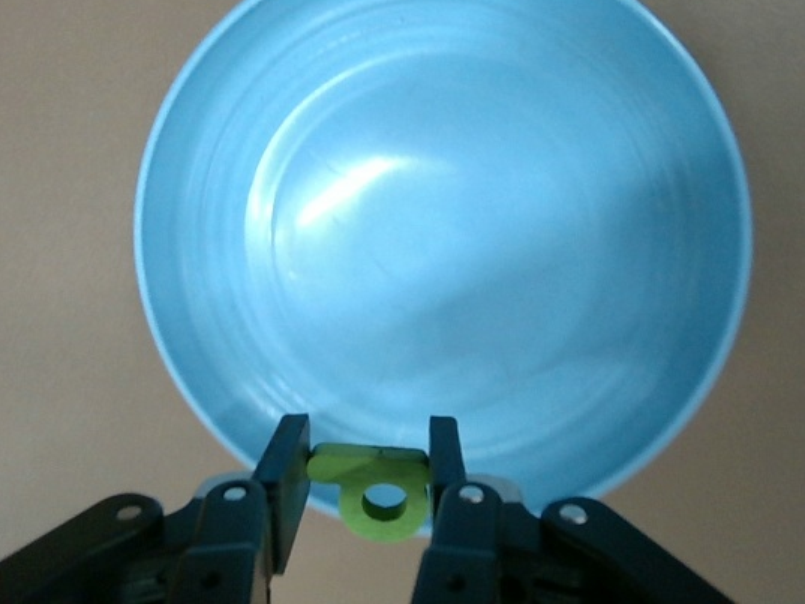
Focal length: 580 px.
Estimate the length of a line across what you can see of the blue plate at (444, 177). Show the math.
Physical size ≈ 19.4 cm
Opposite edges: (143, 162), (748, 261)
Apparent size = √((748 - 143)² + (261 - 162)²) = 613 px
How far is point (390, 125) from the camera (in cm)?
20.2
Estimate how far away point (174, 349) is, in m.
0.206
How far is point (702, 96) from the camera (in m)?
0.168
